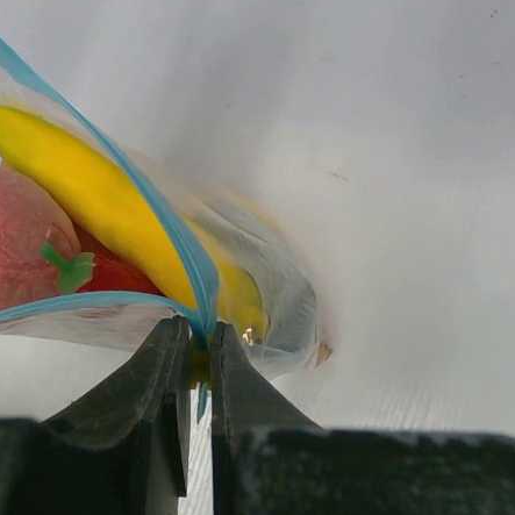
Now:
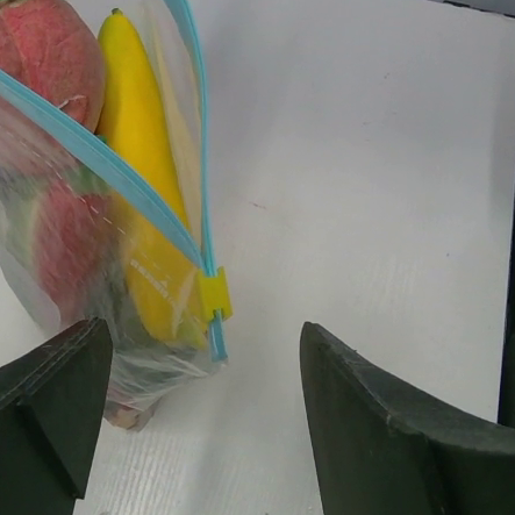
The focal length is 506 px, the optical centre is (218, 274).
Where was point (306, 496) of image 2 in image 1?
hidden
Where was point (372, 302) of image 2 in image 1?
[453, 283]
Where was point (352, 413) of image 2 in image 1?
on the gripper
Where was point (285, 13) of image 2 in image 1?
out of view
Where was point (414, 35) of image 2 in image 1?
out of view
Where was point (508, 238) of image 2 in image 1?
out of view
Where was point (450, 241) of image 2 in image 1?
out of view
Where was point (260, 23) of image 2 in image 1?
out of view
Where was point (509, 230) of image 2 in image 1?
out of view
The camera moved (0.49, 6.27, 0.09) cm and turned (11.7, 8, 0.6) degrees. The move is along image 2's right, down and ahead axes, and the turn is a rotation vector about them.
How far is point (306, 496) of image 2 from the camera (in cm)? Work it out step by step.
Match in image 1: hidden, so can't triangulate
Depth ≈ 33.8 cm
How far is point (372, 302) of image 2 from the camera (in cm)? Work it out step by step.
Match in image 1: (453, 283)
Lens distortion: small
With the camera's turn undone = (453, 283) rotated by (-11.7, -8, -0.6) degrees = (377, 383)
Disparity in y = 383 - 302 = 81 px
Pixels from centre = 383 - 274 = 109 px
Depth = (focal length · move down - pixels from centre · move ahead) / disparity = (506 · 6.27 - 109 · 0.09) / 81 = (3172.62 - 9.81) / 81 = 3162.81 / 81 = 39.0 cm
